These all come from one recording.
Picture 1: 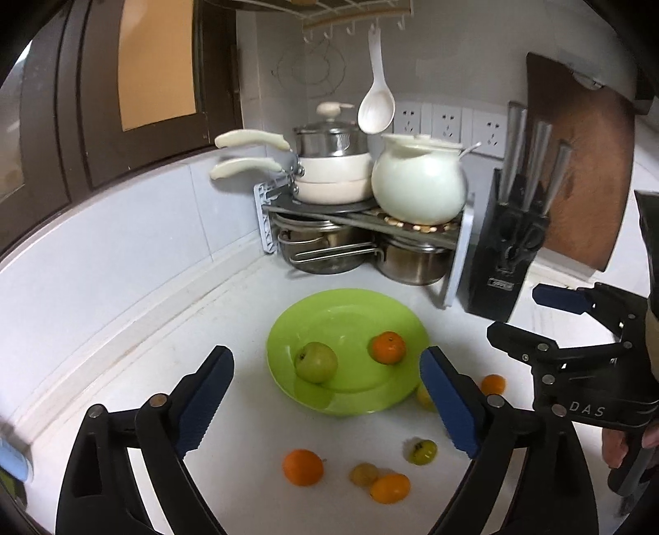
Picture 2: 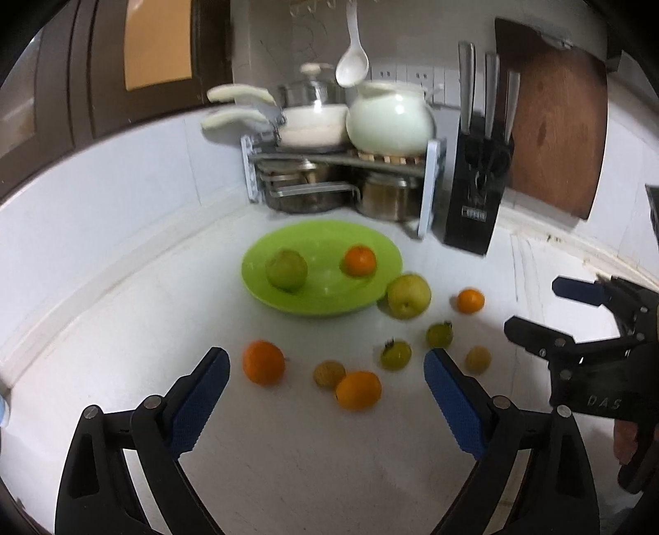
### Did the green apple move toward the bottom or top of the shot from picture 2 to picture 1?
bottom

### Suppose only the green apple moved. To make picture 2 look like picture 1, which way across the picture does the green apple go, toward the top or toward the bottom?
toward the bottom

